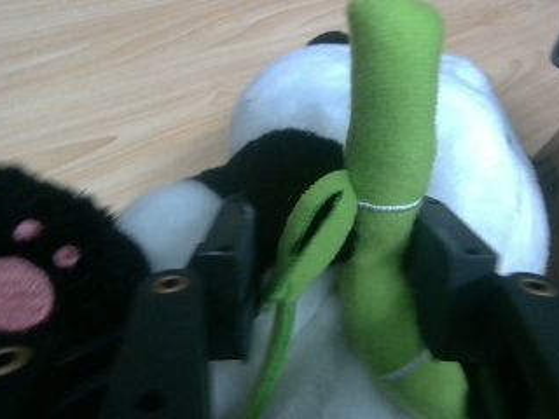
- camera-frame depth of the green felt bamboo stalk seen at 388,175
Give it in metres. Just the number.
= 0.080
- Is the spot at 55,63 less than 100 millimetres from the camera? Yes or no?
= No
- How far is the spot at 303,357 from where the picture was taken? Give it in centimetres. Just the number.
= 9.3
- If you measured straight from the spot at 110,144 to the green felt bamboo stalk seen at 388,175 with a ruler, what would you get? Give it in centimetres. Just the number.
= 18.9
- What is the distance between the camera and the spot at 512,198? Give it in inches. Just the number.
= 4.6
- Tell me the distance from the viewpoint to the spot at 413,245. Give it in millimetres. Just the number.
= 89
